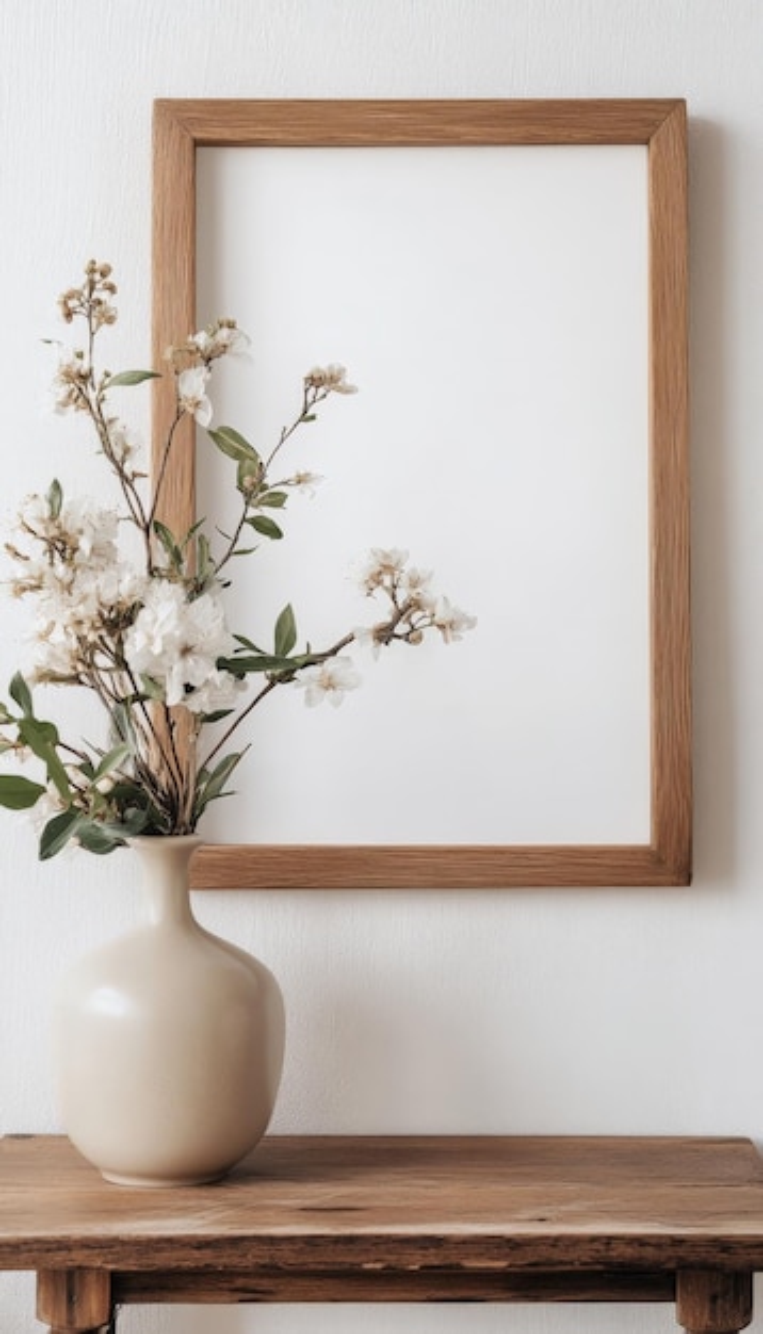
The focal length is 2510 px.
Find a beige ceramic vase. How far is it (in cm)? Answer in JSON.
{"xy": [167, 1040], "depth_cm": 176.7}
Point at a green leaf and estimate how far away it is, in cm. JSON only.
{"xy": [45, 751], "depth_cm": 176.1}
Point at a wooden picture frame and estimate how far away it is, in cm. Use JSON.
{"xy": [659, 446], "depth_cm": 195.8}
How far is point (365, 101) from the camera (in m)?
1.964
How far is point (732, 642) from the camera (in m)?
1.978
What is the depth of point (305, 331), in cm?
197.6
